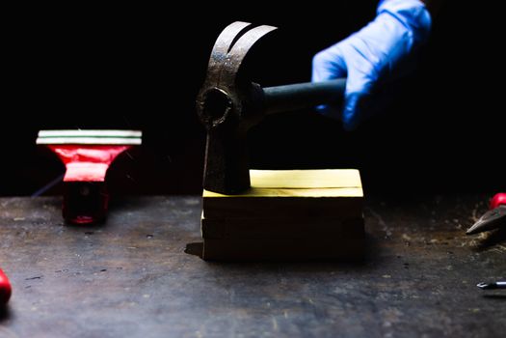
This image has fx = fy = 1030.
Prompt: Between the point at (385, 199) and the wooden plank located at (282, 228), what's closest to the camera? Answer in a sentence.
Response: The closer one is the wooden plank located at (282, 228).

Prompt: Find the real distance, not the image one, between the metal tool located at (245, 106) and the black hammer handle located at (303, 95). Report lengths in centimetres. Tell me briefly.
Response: approx 9.1 cm

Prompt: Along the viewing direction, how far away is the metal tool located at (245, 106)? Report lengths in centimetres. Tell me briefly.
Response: Around 82.8 cm.

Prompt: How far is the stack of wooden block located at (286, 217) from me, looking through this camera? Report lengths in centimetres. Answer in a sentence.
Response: The stack of wooden block located at (286, 217) sits about 84.8 cm away.

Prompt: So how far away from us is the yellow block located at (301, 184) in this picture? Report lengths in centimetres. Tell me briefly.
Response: Looks like 87.3 cm.

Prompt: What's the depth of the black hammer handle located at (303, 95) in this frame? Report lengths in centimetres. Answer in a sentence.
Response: I'd say 90.2 cm.

